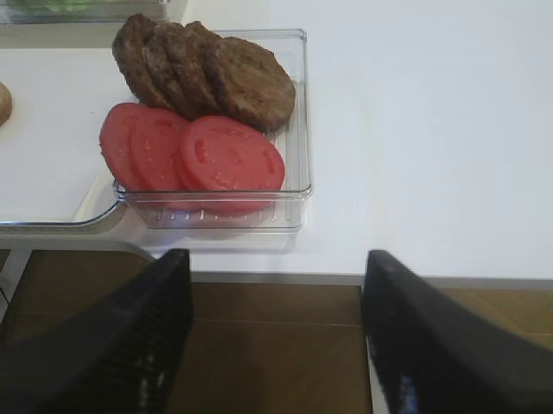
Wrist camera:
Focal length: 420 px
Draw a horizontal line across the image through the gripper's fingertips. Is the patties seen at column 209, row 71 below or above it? In the image, the patties seen at column 209, row 71 is above the gripper's fingertips.
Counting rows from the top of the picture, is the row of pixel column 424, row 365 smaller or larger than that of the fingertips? The row number is larger for pixel column 424, row 365.
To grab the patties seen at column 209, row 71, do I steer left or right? Going by the photo, left.
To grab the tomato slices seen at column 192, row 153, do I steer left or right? Going by the photo, left.
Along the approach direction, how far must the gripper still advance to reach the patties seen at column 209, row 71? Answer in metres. The patties seen at column 209, row 71 is 0.24 metres ahead.
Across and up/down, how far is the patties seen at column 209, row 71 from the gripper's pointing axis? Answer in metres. Shift 0.05 metres left and 0.04 metres up.
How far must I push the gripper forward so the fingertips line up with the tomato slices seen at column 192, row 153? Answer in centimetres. 19 centimetres more.
